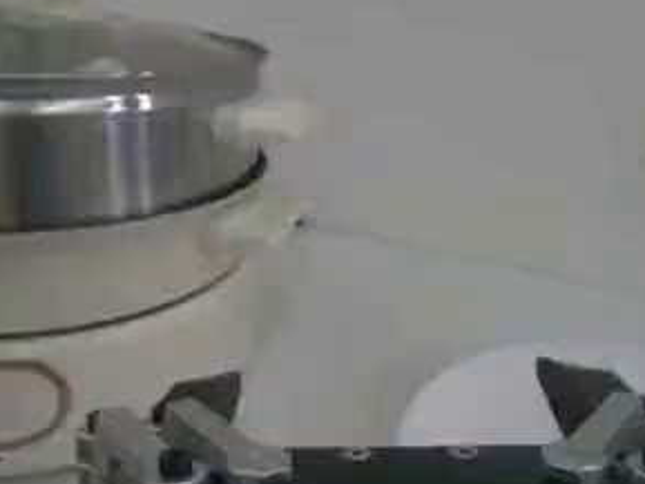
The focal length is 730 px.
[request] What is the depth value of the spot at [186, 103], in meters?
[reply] 0.372 m.
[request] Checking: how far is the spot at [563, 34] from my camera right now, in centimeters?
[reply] 62.9 cm.
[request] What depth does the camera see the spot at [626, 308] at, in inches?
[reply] 25.4 in.
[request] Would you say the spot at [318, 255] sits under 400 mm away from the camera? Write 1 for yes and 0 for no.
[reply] 0
